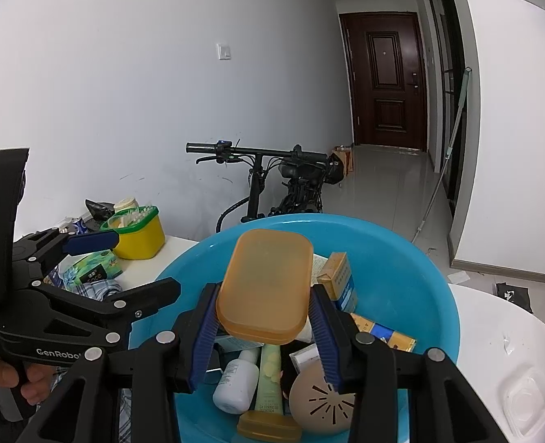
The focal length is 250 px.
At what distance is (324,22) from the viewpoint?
89.12 inches

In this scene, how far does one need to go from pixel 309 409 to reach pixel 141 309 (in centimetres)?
16.3

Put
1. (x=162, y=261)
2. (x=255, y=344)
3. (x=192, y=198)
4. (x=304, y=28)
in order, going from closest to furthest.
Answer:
(x=255, y=344)
(x=162, y=261)
(x=192, y=198)
(x=304, y=28)

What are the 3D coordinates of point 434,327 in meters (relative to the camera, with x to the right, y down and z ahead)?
(0.160, 0.102, 0.191)

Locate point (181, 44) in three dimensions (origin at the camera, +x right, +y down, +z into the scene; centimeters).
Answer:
(-38.2, -77.1, 83.5)

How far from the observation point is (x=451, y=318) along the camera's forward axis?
18.0 cm

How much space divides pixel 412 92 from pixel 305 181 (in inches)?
116.69

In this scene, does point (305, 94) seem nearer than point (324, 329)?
No

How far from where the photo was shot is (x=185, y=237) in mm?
1084

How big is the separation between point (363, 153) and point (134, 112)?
11.129 ft

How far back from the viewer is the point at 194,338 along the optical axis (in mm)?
75

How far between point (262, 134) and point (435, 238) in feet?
4.70

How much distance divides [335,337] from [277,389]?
199 millimetres

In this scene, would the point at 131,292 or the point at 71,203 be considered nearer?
the point at 131,292

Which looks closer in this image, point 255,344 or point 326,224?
point 255,344

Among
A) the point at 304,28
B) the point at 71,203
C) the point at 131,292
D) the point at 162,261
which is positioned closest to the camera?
the point at 131,292

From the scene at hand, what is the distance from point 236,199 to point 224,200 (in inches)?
4.27

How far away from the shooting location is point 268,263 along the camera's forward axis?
4.72 inches

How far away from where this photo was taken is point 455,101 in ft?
5.44

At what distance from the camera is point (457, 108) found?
1.66 m

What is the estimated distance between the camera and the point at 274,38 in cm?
144.2

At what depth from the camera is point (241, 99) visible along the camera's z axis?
1.27 m

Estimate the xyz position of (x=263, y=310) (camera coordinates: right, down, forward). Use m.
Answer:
(-0.004, 0.038, 0.103)
